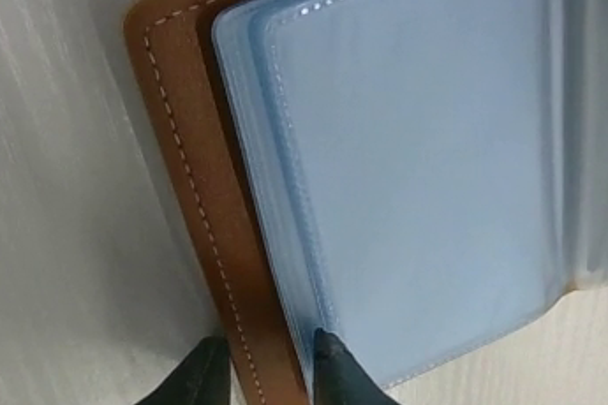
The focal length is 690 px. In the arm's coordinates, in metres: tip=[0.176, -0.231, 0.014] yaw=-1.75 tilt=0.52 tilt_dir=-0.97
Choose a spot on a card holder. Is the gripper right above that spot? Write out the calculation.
Card holder: at (453, 115)
Spot straight below the gripper: (267, 347)
Error right in the image ≈ 0.038 m
Error up in the image ≈ 0.049 m
Image right, in the arm's axes = (cos(yaw), sin(yaw)) = (cos(-1.75), sin(-1.75)) = (-0.178, -0.984)
Image up, in the arm's axes = (-sin(yaw), cos(yaw)) = (0.984, -0.178)
Move = error right × image right + error up × image up = 0.038 × (-0.178, -0.984) + 0.049 × (0.984, -0.178) = (0.041, -0.046) m
New position = tip + move = (0.176, -0.231) + (0.041, -0.046) = (0.217, -0.277) m
Length of the move = √(0.041² + (-0.046)²) = 0.062 m
Lined up (within 0.02 m)? 0.062 ≥ 0.02, so no
